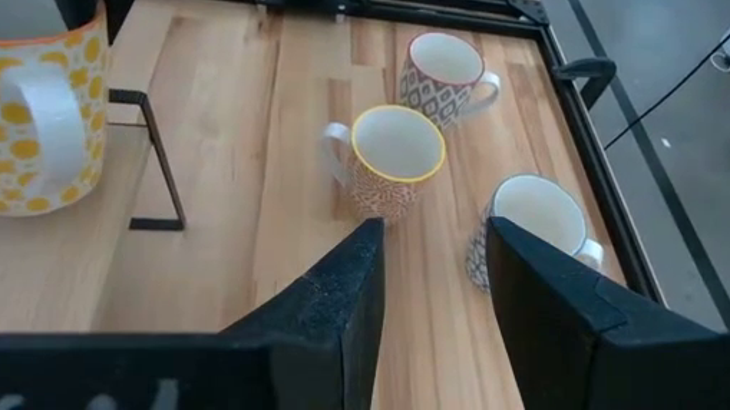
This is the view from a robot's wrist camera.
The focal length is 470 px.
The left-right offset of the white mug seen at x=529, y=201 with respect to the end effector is 10.7 centimetres to the right.
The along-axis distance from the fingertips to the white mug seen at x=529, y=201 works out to 28.5 centimetres.
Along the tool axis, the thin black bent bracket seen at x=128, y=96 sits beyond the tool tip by 19.2 centimetres.
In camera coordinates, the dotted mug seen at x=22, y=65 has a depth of 19.0 centimetres.
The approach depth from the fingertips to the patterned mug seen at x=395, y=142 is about 32.3 centimetres.
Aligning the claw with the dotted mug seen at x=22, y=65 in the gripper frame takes 16.4 centimetres to the left and 2.4 centimetres up.
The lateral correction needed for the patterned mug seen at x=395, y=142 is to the left.
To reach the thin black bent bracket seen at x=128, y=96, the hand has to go left.
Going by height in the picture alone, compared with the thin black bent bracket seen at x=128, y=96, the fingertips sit lower.
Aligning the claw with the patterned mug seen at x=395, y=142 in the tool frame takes 1.4 centimetres to the left and 8.6 centimetres down.
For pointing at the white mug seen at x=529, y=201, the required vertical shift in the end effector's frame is down.
